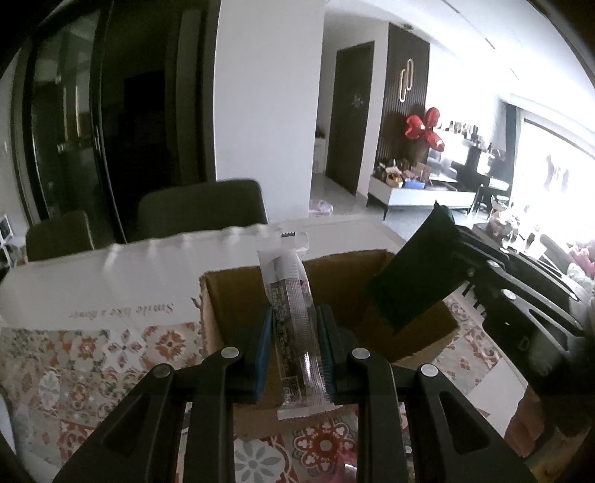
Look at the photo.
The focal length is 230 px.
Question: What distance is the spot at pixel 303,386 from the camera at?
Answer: 9.4 cm

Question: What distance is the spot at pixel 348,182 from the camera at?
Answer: 298.9 cm

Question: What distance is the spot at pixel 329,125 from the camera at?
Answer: 311.0 cm

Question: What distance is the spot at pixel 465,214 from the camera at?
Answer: 282.4 cm

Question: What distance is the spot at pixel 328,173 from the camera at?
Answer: 346.1 cm

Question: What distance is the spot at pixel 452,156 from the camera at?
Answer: 253.3 cm

